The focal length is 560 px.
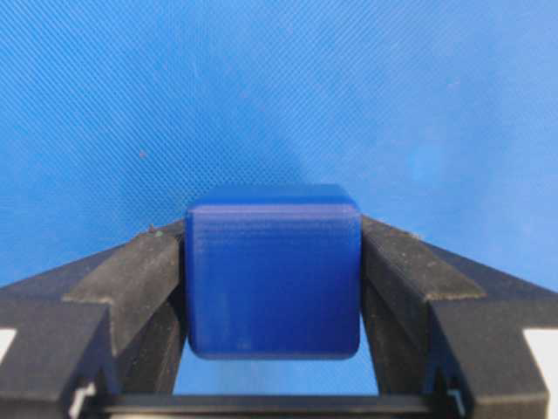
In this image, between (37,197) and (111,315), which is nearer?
(111,315)

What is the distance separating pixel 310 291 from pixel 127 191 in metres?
0.073

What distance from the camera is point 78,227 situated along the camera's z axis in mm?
175

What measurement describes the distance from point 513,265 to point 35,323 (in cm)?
14.9

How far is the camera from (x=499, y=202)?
6.94 inches

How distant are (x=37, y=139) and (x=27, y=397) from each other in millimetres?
110

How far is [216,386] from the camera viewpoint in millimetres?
189

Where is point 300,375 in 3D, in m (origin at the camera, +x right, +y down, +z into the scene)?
(0.010, 0.058, 0.189)

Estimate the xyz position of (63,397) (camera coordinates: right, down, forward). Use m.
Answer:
(-0.029, 0.027, 0.076)

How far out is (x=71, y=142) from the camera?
0.553ft

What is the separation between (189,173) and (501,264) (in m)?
0.105

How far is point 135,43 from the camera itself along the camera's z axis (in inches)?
6.38

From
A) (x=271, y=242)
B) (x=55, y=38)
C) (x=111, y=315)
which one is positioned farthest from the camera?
(x=55, y=38)

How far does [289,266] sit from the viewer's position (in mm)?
128

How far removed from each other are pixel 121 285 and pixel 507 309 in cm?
6.7

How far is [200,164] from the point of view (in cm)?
17.1

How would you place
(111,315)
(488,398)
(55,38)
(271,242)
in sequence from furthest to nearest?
(55,38) → (271,242) → (111,315) → (488,398)

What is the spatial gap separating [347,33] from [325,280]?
0.076 meters

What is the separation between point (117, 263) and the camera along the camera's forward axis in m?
0.114

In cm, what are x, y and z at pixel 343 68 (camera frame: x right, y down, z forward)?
(2.2, -4.1, 16.5)

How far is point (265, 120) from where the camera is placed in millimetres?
168

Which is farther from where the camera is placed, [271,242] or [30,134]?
[30,134]

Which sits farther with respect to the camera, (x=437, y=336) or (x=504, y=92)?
(x=504, y=92)
